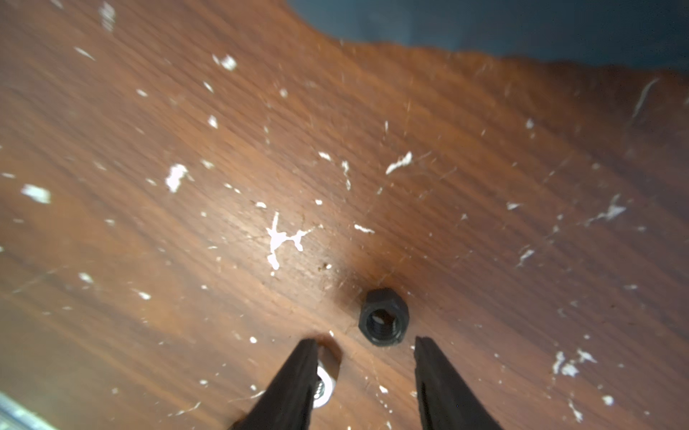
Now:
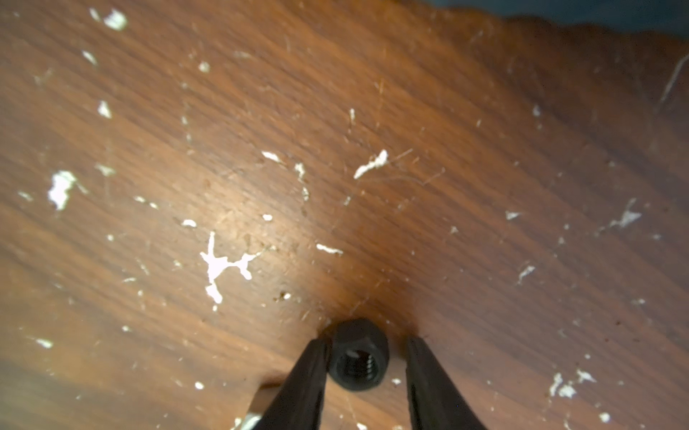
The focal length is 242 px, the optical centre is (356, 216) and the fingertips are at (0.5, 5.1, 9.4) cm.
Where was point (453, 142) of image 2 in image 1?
[463, 147]
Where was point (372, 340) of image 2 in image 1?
[396, 302]
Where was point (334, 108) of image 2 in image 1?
[373, 121]
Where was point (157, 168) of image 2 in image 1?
[243, 164]
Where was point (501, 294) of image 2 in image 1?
[505, 274]
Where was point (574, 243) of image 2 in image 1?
[567, 231]
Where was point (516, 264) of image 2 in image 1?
[517, 247]
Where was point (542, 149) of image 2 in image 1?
[535, 153]
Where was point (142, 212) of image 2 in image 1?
[228, 195]
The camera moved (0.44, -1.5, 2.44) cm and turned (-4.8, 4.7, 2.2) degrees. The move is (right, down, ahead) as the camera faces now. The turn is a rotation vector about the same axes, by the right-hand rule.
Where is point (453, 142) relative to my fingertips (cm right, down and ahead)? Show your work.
Same point in image 1: (463, 147)
Lens distortion: small, but non-square pixels can throw off triangulation
Depth by eye ~ 7.8 cm
Right of the camera ~ 3.1 cm
Down from the camera ~ -2.2 cm
From the fingertips = (right, down, depth) - fingertips = (3.1, -2.2, 7.8) - (0.5, 5.1, 9.4) = (2.6, -7.3, -1.6) cm
Is that point where the fingertips would close? no
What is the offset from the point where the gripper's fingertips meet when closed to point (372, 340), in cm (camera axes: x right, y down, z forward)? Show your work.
Same point in image 1: (396, 302)
Lens distortion: small
With the camera's turn undone = (396, 302) rotated by (4.8, -4.7, -2.2) degrees = (378, 278)
Shift in y = 278 - 340 = -62 px
Pixels from centre = 278 - 216 = 62 px
Depth = (focal length * move down - pixels from centre * move ahead) / shift = (242 * (-1.5) - 62 * 2.44) / (-62) = (-363 - 151.28) / (-62) = -514.28 / (-62) = 8.3 cm
Right of the camera ~ 0.5 cm
Down from the camera ~ 4.0 cm
From the fingertips = (right, down, depth) - fingertips = (0.5, 4.0, 8.3) - (0.5, 5.1, 9.4) = (0.0, -1.1, -1.1) cm
Is that point where the fingertips would close? maybe
